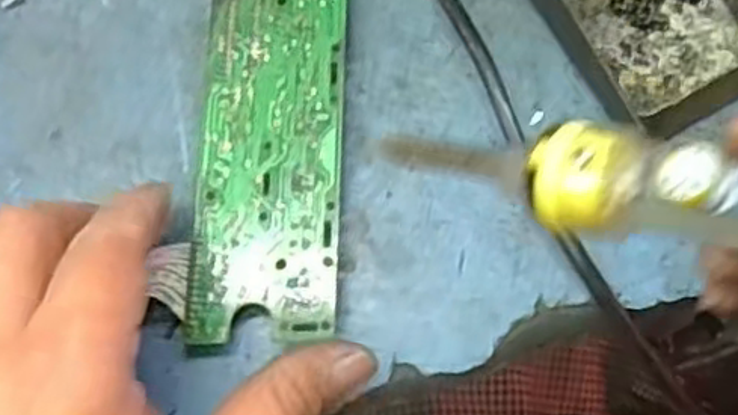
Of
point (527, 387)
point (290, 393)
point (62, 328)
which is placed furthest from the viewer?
point (527, 387)

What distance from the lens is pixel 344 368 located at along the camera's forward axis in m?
0.303

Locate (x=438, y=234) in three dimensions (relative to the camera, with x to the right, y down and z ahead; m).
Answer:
(0.025, 0.010, 0.339)

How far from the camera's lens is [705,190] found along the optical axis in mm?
189

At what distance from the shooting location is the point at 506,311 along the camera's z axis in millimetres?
328

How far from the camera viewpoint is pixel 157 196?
31.5 centimetres

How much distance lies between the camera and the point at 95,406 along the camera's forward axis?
0.259 metres

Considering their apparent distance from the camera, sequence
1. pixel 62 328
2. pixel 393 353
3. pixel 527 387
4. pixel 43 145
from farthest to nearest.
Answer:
pixel 527 387
pixel 43 145
pixel 393 353
pixel 62 328

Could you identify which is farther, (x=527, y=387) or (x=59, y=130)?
(x=527, y=387)

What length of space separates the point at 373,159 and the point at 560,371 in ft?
1.038

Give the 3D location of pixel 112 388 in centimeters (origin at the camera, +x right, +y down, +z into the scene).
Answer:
(-6.4, 4.6, 26.3)

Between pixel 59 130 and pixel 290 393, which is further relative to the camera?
pixel 59 130

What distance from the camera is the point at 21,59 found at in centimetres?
38.2

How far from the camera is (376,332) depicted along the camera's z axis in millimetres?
331

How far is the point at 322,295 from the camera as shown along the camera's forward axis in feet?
1.076

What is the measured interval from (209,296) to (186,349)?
0.064 feet

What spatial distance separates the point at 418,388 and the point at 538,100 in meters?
0.113

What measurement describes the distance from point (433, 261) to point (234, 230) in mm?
69

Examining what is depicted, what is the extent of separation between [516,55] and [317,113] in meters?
0.079

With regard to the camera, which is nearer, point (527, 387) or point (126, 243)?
point (126, 243)

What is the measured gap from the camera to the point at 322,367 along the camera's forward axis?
0.300 meters

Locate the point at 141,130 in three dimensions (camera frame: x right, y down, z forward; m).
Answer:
(-0.082, -0.029, 0.367)

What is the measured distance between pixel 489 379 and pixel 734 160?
1.371 ft
